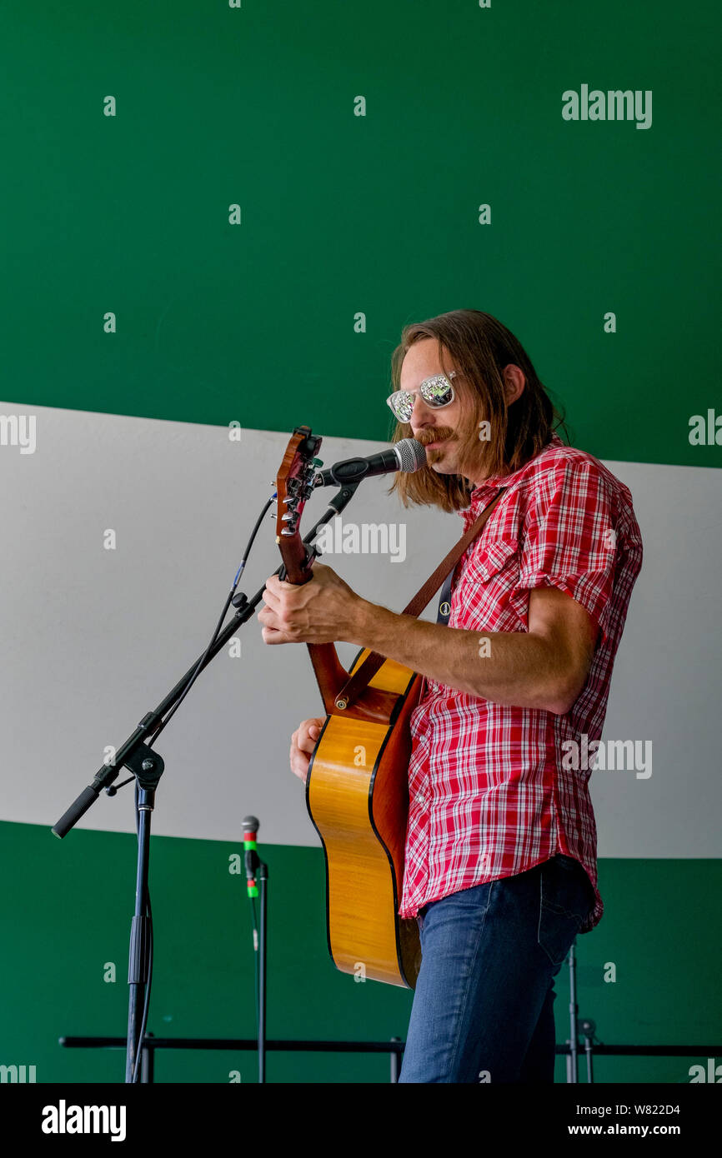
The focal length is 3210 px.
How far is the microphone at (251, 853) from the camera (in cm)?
560.0
